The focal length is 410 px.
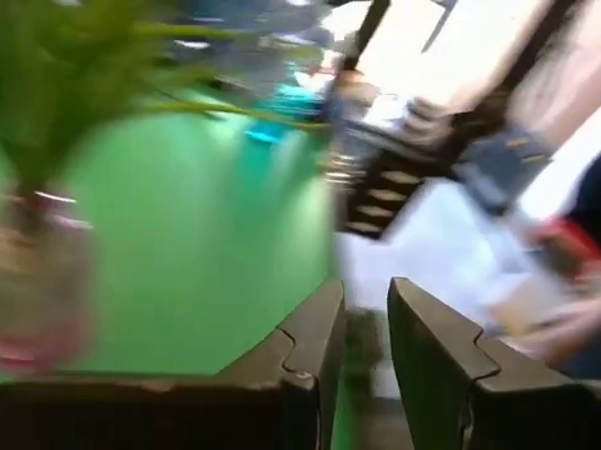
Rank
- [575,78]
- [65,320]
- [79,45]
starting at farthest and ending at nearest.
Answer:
[575,78]
[65,320]
[79,45]

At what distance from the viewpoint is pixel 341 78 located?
2.076 feet

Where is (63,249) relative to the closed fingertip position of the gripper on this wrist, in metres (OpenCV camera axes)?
(-0.138, -0.007, 0.105)

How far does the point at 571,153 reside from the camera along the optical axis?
10.420ft

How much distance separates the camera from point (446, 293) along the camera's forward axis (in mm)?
2240

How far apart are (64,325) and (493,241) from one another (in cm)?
320.6

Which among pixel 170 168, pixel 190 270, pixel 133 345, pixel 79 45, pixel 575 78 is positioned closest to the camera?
pixel 79 45

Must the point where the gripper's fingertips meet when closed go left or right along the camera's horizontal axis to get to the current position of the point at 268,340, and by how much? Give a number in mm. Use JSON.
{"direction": "left", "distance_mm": 20}

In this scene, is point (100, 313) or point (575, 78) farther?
point (575, 78)

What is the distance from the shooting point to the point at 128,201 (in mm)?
403

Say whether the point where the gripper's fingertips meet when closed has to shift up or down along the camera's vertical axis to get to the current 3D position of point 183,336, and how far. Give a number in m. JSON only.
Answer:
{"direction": "down", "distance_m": 0.070}

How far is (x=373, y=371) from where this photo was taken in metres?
0.309

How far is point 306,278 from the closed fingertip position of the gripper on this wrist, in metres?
0.329

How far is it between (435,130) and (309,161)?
27.8cm

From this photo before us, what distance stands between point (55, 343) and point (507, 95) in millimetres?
703

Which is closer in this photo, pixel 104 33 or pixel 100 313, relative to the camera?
pixel 104 33

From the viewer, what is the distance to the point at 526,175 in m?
3.132

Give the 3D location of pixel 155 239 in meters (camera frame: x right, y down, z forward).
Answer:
(-0.135, 0.014, 0.385)

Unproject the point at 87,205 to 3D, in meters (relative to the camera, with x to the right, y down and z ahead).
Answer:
(-0.195, -0.018, 0.379)

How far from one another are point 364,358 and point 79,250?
0.216m

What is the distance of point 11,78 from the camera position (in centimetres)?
15.2

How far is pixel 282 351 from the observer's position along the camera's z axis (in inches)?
2.60

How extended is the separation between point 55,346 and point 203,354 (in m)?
0.106

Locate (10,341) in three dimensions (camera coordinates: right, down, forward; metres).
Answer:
(-0.165, 0.067, 0.236)

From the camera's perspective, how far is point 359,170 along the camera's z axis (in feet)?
2.479

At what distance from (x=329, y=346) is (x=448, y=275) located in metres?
2.487

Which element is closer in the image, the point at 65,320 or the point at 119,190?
the point at 65,320
